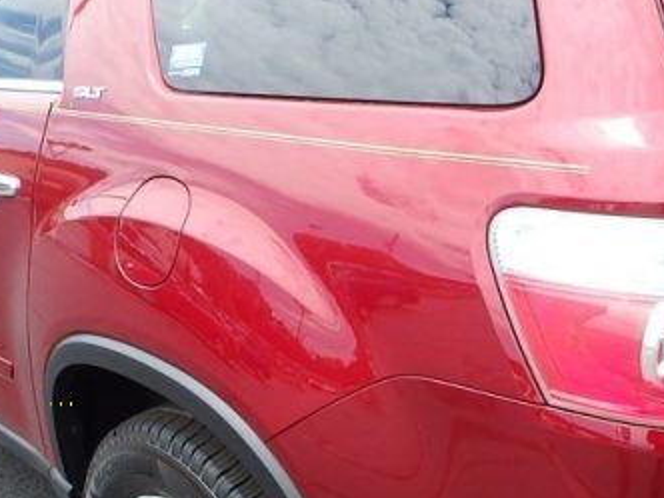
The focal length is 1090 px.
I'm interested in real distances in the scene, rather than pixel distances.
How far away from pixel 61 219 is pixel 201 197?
1.55ft

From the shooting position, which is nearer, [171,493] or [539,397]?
[539,397]

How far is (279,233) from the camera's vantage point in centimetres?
163

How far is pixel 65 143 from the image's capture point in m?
2.18

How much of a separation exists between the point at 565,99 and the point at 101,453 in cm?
120

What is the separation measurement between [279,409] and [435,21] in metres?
0.61

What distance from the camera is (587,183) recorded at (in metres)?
1.31

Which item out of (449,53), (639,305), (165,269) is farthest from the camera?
(165,269)

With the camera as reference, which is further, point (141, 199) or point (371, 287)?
point (141, 199)

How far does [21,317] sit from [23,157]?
1.12 ft

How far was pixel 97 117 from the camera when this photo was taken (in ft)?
6.94

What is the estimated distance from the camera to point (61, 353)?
7.22 ft

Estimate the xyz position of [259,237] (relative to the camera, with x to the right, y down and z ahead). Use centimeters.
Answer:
(-11, -2, 166)

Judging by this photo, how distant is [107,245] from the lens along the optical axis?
200 centimetres

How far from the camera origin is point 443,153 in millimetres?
1451

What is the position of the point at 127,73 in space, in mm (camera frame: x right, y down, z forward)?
(-375, -324, 2091)

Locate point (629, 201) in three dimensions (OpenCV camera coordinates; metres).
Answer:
(0.36, -0.06, 1.28)

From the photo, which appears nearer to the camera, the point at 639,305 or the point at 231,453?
the point at 639,305

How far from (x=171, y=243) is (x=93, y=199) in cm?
29

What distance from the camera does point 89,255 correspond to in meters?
2.04

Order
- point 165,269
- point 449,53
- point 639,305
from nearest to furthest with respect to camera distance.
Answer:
point 639,305, point 449,53, point 165,269

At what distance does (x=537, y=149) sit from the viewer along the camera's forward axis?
1.36 m

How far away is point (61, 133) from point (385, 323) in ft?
3.30
